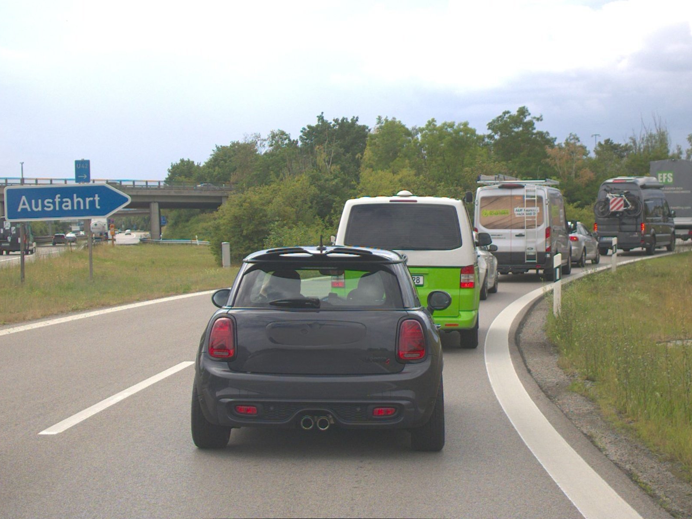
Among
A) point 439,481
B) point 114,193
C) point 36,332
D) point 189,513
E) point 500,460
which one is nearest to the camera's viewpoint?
point 189,513

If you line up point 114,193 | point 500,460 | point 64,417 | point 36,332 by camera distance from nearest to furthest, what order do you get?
point 500,460, point 64,417, point 36,332, point 114,193

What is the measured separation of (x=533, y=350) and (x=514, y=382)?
14.5ft

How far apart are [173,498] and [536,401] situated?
563 cm

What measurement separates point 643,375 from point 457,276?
179 inches

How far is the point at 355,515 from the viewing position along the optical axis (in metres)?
8.00

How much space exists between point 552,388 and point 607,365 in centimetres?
147

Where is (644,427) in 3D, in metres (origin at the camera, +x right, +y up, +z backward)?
(2.39, -1.34, -11.91)

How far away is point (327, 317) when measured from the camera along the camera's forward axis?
9.78 metres

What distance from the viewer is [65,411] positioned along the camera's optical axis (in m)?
12.4

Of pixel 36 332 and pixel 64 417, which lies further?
pixel 36 332

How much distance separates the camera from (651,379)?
1264 cm

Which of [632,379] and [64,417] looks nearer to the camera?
[64,417]

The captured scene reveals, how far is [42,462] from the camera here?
32.3ft

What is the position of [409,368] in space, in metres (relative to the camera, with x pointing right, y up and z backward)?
(0.42, -0.71, -9.71)

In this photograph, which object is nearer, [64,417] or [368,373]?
[368,373]

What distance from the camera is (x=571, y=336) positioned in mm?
20186

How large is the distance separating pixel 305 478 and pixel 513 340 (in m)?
11.3

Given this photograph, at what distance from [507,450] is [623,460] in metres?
0.81

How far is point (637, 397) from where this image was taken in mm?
13446

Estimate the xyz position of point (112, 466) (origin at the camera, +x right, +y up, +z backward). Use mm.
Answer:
(-1516, -1337, -9591)

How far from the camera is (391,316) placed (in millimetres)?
9703

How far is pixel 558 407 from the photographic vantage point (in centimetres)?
1307
